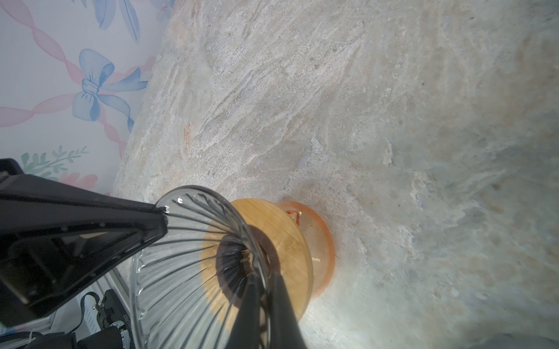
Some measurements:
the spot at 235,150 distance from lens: 12 inches
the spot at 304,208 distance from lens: 9 inches
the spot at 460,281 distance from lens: 6 inches
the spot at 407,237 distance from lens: 7 inches
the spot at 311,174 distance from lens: 9 inches
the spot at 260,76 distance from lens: 12 inches
